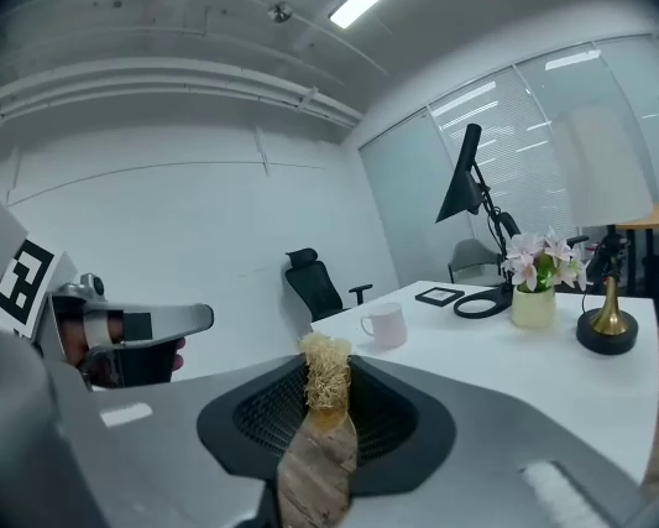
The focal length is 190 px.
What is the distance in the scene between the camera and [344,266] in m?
2.140

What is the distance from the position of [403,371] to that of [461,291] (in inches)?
25.51

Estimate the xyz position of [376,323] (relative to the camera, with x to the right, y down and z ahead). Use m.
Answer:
(0.115, 0.147, 0.440)

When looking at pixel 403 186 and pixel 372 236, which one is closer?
pixel 403 186

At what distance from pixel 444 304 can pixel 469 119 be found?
209.2 cm

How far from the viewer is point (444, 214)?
0.446 meters

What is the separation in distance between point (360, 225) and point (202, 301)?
6.463 feet

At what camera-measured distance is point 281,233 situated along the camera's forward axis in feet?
5.785

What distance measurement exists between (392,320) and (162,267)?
1569mm

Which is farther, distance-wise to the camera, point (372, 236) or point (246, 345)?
point (372, 236)

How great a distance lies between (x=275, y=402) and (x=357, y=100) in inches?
128.06

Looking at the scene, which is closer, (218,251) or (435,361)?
(435,361)

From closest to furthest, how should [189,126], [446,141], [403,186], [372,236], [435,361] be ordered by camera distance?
[435,361] → [189,126] → [446,141] → [403,186] → [372,236]

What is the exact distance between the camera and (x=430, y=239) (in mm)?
2014

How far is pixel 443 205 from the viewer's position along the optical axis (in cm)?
45.9

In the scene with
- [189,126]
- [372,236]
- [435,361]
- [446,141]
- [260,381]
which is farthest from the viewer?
[372,236]

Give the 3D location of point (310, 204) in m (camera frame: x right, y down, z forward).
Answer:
(-0.210, -0.667, 2.041)

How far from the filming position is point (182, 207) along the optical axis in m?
1.274

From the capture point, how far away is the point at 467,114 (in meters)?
1.337

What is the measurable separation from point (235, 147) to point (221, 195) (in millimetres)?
594

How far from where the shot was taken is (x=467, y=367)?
0.870 feet

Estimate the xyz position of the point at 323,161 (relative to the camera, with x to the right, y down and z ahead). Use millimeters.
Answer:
(-86, -1361, 2299)

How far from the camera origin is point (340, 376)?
9.5cm
